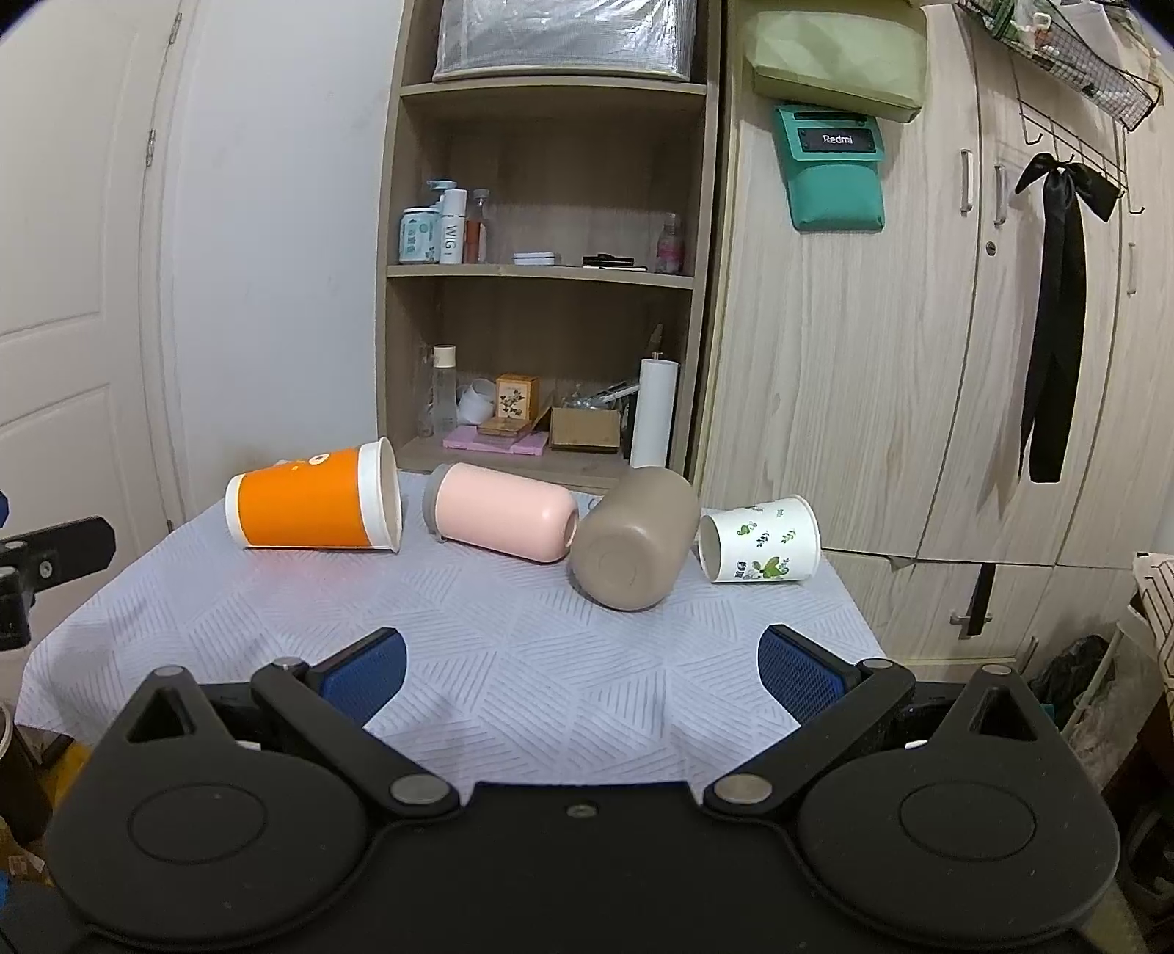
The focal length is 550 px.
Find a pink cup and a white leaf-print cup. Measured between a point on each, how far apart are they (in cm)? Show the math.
Pink cup: at (503, 514), depth ≈ 40.9 cm
White leaf-print cup: at (760, 540), depth ≈ 39.4 cm
Gap in the image plane ≈ 19.4 cm
Depth gap = 40.9 − 39.4 = 1.5 cm
Distance = √(gap in the image plane² + depth gap²) = √(19.4² + 1.5²) = 19.5 cm
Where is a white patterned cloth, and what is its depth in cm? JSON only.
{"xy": [514, 661], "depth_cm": 31.7}
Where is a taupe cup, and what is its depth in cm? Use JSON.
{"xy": [632, 544], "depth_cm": 34.7}
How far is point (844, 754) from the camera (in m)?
0.062
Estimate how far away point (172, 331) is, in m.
1.143
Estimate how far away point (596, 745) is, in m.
0.259
